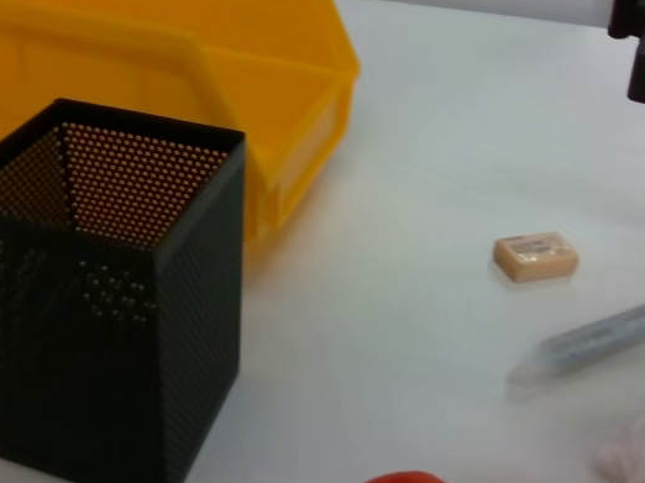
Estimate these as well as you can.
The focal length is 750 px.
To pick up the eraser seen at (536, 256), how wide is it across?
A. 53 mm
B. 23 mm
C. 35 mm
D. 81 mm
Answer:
B
